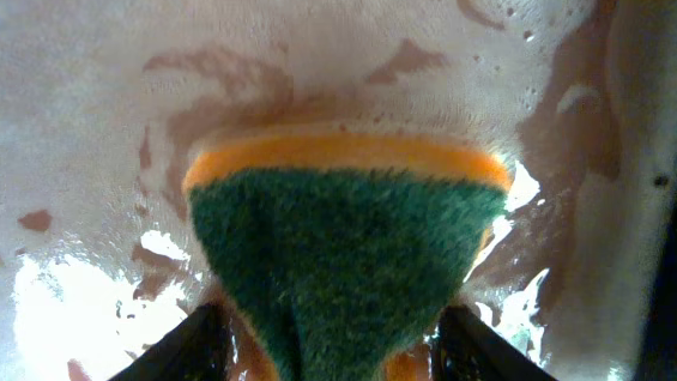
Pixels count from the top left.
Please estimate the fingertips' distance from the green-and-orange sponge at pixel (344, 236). 33 millimeters
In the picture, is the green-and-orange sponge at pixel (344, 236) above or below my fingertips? above
